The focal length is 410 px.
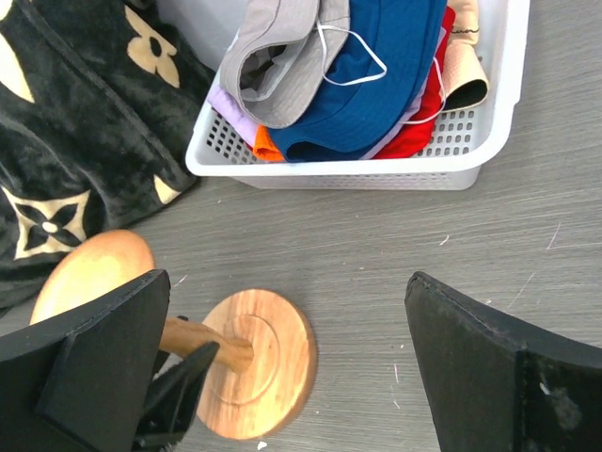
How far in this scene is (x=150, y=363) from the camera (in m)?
0.13

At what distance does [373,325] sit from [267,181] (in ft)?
0.67

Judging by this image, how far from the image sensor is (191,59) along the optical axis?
611 millimetres

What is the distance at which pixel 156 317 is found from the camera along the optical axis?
0.446 feet

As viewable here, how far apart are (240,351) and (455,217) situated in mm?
256

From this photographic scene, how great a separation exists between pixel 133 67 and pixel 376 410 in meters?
0.47

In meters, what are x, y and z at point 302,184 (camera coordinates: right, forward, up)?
(0.001, 0.477, 0.049)

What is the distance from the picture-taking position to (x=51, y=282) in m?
0.28

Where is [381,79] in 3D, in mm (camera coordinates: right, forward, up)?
(82, 416, 148)

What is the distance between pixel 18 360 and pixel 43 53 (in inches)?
19.16

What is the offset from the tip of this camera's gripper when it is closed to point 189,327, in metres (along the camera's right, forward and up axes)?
(-0.091, 0.202, -0.068)

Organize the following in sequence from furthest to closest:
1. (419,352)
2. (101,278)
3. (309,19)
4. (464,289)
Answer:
(309,19) → (464,289) → (101,278) → (419,352)

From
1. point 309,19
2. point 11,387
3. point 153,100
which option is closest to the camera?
point 11,387

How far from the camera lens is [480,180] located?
41.5 centimetres

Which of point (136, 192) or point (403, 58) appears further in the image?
point (136, 192)

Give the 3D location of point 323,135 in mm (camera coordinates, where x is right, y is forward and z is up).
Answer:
(22, 409, 91)

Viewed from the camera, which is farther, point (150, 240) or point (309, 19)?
point (150, 240)

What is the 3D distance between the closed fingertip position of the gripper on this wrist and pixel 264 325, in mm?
298

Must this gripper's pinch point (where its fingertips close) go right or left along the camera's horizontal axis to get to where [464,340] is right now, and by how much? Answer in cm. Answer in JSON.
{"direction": "right", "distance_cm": 4.6}

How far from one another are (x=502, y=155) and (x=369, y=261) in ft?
0.56

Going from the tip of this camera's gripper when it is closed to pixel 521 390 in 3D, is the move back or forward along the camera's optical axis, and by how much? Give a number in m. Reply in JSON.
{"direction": "back", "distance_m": 0.074}

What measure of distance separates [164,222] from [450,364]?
1.865 feet

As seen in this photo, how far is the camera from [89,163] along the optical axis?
0.50 meters

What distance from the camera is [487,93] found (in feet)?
1.41

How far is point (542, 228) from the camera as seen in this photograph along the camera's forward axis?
0.37 meters

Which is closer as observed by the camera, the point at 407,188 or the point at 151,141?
the point at 407,188

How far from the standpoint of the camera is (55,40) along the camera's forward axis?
436 millimetres
